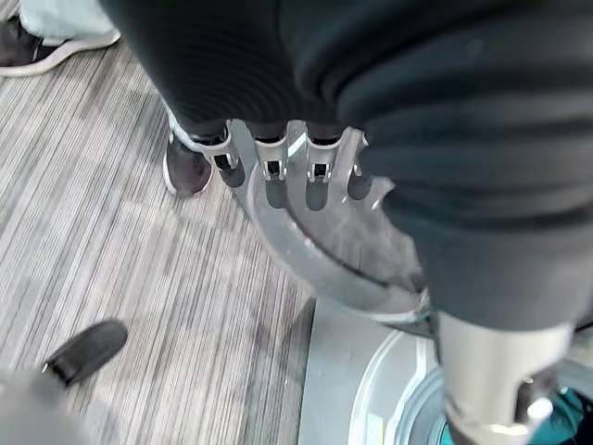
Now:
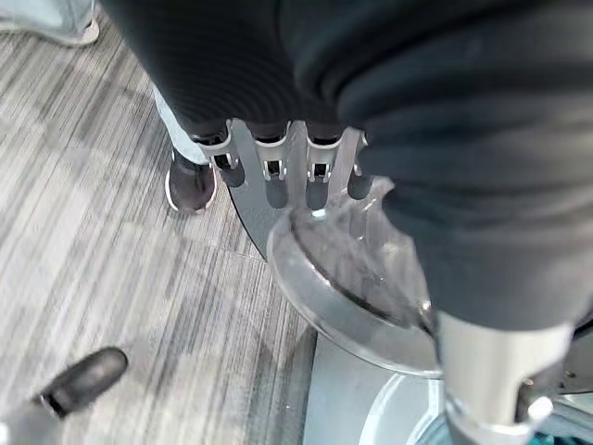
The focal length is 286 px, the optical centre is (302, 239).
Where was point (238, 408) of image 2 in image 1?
[237, 382]
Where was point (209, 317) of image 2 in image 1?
[208, 294]
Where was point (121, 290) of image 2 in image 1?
[122, 266]
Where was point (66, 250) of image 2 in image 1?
[68, 227]
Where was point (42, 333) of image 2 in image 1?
[46, 305]
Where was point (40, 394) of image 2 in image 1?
[45, 362]
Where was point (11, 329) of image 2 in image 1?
[16, 300]
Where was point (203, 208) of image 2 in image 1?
[200, 190]
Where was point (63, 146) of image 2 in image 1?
[65, 125]
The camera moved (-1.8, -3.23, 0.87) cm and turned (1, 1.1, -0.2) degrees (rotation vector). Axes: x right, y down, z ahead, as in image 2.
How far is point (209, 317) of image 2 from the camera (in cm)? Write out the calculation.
Same point in image 1: (208, 294)
Lens distortion: small
With the camera's turn undone = (208, 294) rotated by (-1, -1.1, 0.2) degrees = (201, 299)
Parallax in y = 299 − 317 = -18 px
Pixels from centre = 299 − 239 = 60 px
Depth = (focal length × move down − pixels from centre × move ahead) ÷ parallax = (286 × (-3.23) − 60 × 0.87) ÷ (-18) = (-923.78 − 52.2) ÷ (-18) = -975.98 ÷ (-18) = 54.2 cm
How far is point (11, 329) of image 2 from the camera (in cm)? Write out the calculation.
Same point in image 1: (16, 300)
Lens distortion: small
With the camera's turn undone = (16, 300) rotated by (-1, -1.1, 0.2) degrees = (3, 305)
Parallax in y = 305 − 329 = -24 px
Pixels from centre = 305 − 239 = 66 px
Depth = (focal length × move down − pixels from centre × move ahead) ÷ parallax = (286 × (-3.23) − 66 × 0.87) ÷ (-24) = (-923.78 − 57.42) ÷ (-24) = -981.2 ÷ (-24) = 40.9 cm
